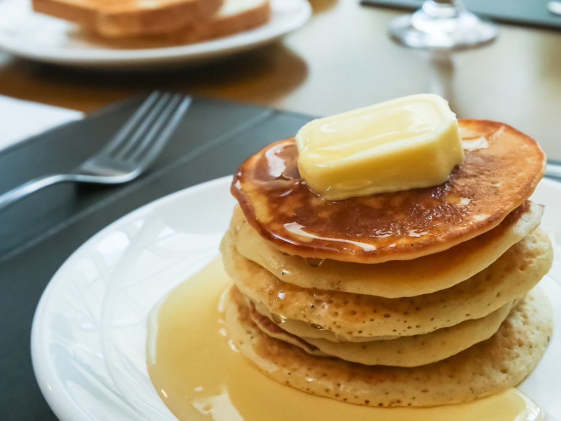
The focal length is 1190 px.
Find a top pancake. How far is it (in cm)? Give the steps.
Position in the image: (392, 211)
Edges: (247, 220), (540, 177)
Apparent size = √((540 − 247)² + (220 − 177)²) = 296 px
Actual size ≈ 9.4 cm
Depth = focal length × actual size / apparent size = 1190 × 9.4 / 296 = 37.8 cm
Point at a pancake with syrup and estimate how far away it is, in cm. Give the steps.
Position in the image: (388, 311)
Edges: (259, 307), (540, 278)
Apparent size = √((540 − 259)² + (307 − 278)²) = 282 px
Actual size ≈ 8.9 cm
Depth = focal length × actual size / apparent size = 1190 × 8.9 / 282 = 37.6 cm
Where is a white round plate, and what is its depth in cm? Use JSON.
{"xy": [93, 56], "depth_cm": 57.5}
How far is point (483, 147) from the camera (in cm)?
40.0
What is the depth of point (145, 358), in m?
0.372
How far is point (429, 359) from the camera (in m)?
0.371
